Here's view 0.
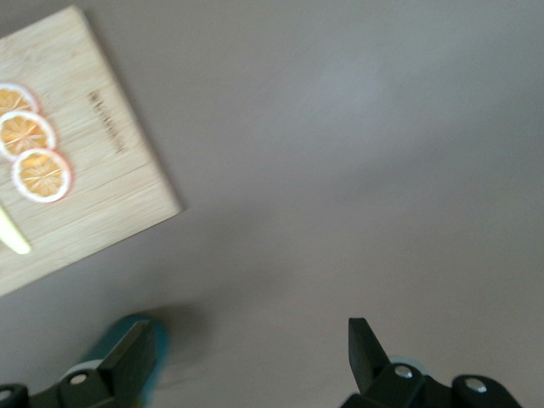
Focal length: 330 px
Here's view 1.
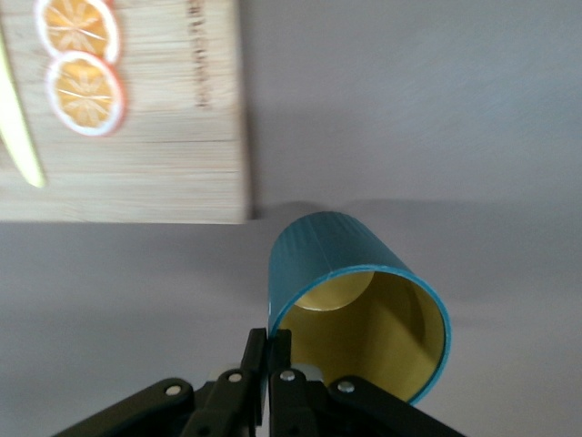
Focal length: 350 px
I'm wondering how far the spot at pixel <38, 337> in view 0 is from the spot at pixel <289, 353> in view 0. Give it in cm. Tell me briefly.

I get 30.2 centimeters.

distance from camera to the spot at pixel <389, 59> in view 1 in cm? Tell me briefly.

Maybe 23.9 centimeters.

